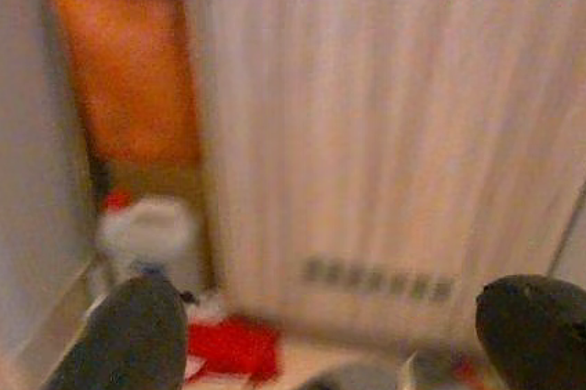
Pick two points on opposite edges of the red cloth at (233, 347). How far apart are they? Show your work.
Actual size ≈ 10.3 cm
Endpoints: (233, 317), (233, 374)
Size in the image = 374 − 317 = 57 px
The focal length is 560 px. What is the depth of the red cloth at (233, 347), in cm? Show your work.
Depth = focal length × actual size ÷ size in the image = 560 × 10.3 ÷ 57 = 101.2 cm
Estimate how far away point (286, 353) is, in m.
1.01
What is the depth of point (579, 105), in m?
0.63
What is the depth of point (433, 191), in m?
0.74
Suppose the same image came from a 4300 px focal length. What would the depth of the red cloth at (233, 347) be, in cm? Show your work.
Depth = focal length × actual size ÷ size in the image = 4300 × 10.3 ÷ 57 = 777.0 cm
